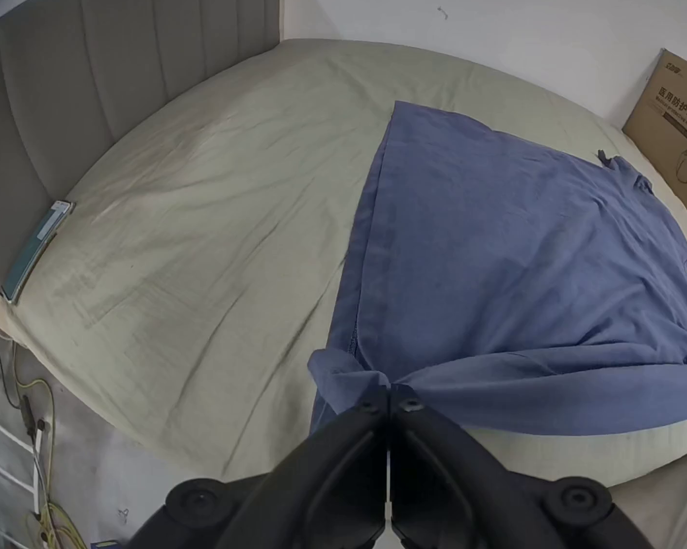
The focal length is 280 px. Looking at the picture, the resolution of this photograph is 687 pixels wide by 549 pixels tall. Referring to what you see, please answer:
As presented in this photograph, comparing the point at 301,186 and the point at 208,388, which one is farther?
the point at 301,186

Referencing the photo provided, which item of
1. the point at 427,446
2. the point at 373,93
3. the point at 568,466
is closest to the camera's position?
the point at 427,446

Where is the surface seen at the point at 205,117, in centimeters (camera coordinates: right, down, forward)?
(-23.2, -24.9, 37.1)

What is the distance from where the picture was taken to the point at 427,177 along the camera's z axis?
0.28 metres

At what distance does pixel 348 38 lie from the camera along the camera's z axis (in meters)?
0.79

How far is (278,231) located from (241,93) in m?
0.39

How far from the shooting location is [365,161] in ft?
0.95

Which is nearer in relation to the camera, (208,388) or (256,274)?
(208,388)

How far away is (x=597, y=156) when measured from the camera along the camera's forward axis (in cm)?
39.2

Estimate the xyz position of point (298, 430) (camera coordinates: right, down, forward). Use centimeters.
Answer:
(-2.9, 8.9, 14.3)

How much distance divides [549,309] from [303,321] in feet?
0.64

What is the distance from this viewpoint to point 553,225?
248 mm

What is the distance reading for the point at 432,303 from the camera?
0.623 ft

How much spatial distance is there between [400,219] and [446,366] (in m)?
0.14

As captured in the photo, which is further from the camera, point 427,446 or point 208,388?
point 208,388

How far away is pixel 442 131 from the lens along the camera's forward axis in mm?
342

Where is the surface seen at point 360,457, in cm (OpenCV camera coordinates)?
(0.3, 5.5, 7.1)

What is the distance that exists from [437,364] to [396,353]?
28 mm

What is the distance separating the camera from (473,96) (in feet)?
1.52

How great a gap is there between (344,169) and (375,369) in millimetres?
207

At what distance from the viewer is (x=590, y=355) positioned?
0.15 meters

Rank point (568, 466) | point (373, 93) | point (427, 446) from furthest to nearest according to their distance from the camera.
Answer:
point (373, 93) → point (568, 466) → point (427, 446)

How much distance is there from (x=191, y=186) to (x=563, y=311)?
1.263 ft
